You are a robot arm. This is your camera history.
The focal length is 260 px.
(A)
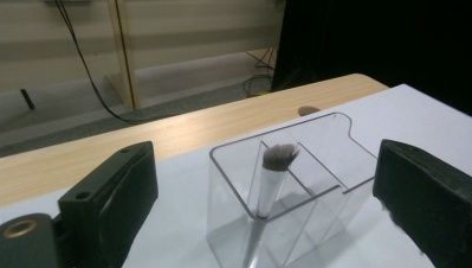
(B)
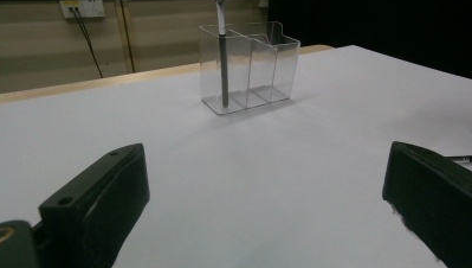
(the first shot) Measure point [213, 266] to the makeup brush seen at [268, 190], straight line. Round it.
13 centimeters

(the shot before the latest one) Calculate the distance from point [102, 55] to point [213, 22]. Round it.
59 centimeters

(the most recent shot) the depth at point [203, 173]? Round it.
24 centimeters

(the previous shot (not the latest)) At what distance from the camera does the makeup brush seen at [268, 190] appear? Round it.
11 centimeters

